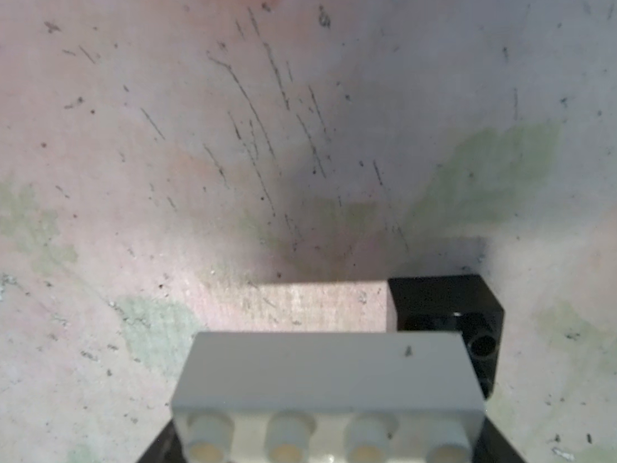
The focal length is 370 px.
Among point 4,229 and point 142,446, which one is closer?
point 4,229

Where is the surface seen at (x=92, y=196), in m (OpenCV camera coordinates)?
(-0.068, -0.011, 0.121)

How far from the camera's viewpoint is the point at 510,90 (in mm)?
104

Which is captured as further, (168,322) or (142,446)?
(142,446)

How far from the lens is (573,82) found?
10.3 cm

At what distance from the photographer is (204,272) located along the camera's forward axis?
0.428 ft

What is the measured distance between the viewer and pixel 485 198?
4.61 inches

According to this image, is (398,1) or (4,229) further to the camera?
(4,229)

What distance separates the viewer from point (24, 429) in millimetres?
161

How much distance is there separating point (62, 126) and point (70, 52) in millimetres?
21

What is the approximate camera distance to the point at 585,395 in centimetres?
14.8

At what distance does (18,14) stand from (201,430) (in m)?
0.111

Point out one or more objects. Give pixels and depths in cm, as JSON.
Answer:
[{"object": "white brick", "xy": [329, 414], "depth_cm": 7.1}, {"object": "black brick", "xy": [450, 317], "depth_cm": 10.7}]

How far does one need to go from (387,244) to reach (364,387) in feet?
0.189

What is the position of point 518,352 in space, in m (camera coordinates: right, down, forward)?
(0.078, 0.041, 0.140)

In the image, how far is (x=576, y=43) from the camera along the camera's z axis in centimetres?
9.9

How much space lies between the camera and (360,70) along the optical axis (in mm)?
104

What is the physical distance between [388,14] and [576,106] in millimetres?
61
